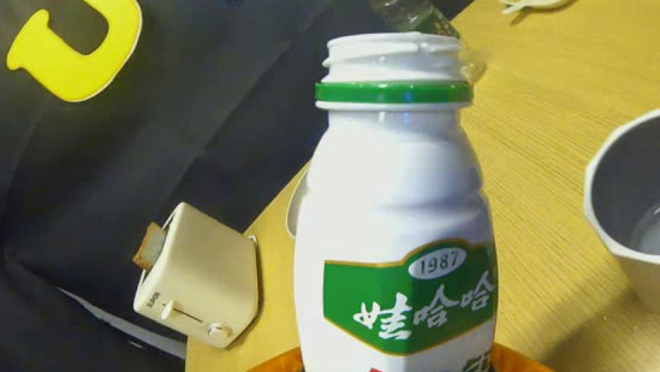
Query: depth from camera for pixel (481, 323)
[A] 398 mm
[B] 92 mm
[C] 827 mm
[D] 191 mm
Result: B
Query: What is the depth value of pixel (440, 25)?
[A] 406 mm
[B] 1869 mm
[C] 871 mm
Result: A
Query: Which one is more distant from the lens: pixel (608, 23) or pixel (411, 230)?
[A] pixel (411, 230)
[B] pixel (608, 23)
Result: B
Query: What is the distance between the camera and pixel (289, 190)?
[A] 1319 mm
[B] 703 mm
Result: B
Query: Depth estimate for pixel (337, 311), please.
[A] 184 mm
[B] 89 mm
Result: B
